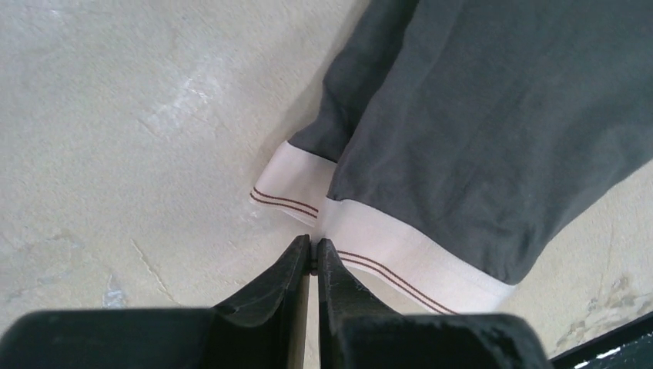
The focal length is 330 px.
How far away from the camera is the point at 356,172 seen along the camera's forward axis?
0.16 meters

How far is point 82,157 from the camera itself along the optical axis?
14.4 cm

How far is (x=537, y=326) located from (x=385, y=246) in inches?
6.23

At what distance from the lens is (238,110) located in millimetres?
143

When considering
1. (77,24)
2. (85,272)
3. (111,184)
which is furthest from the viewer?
(85,272)

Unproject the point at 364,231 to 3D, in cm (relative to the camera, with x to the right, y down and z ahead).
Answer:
(1.8, 2.3, 17.3)

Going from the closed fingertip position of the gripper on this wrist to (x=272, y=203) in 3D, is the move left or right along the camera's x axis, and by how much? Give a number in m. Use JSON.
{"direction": "left", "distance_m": 0.021}

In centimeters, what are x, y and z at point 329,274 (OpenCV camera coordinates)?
(0.0, 2.5, 9.5)

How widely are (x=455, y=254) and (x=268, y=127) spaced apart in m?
0.12

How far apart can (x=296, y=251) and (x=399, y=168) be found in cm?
7.1

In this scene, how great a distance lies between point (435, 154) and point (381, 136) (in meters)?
0.03

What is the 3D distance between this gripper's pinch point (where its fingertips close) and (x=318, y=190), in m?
0.03

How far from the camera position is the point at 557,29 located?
14.0cm

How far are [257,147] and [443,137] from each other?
0.285 feet

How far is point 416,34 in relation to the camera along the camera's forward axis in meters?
0.13

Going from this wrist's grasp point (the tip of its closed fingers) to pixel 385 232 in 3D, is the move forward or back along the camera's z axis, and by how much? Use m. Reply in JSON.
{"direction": "forward", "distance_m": 0.027}

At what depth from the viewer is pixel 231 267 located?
182 mm

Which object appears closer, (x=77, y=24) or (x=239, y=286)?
(x=77, y=24)

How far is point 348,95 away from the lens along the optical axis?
0.14 metres

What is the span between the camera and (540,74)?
148 mm

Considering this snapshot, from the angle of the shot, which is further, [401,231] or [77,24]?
[401,231]

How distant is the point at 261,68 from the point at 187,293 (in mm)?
130

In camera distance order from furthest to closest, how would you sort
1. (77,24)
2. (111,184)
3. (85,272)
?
(85,272)
(111,184)
(77,24)

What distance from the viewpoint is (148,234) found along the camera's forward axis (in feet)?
0.54

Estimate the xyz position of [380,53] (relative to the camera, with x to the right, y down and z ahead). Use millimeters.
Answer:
(21, -55, 138)

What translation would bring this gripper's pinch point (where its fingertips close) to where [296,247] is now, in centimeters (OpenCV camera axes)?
(-0.5, -0.2, -2.7)

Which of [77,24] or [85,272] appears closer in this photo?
[77,24]
